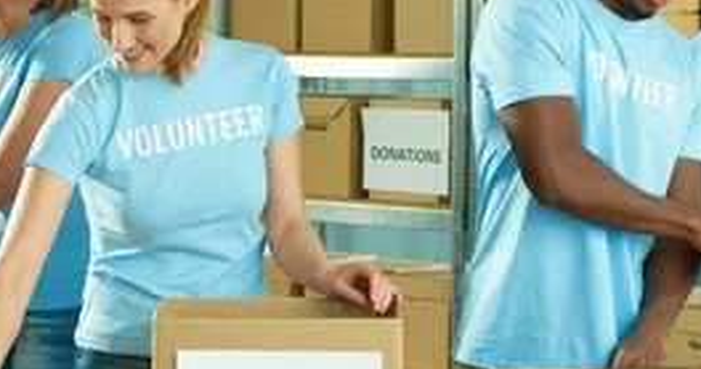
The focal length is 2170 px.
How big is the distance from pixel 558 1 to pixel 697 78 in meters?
0.27

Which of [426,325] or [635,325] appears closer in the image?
[635,325]

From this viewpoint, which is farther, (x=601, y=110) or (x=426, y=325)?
(x=426, y=325)

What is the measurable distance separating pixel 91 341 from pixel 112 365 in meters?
0.06

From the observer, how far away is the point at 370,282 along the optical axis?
10.1 feet

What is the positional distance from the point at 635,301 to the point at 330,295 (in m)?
0.52

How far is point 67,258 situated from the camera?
365 cm

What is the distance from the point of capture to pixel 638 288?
11.1 feet

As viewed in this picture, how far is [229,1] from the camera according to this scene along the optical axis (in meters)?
6.40

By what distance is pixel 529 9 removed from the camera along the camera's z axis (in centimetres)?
332

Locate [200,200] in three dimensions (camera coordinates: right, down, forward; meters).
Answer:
(-0.22, 0.02, 3.20)

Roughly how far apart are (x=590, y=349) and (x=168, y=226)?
68cm

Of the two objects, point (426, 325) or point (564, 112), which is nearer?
point (564, 112)

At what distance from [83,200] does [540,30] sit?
0.82 m

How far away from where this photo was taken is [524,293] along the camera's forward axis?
3.37m

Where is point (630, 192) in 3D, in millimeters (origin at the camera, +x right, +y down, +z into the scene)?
(417, 12, 3237)

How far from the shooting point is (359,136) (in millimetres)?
6132

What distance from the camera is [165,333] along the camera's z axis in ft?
9.22

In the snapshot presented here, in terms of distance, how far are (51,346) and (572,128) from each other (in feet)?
3.11

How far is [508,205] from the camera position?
11.2ft

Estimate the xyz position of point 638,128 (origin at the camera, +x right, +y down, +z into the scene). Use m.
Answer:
(0.44, -0.09, 3.35)
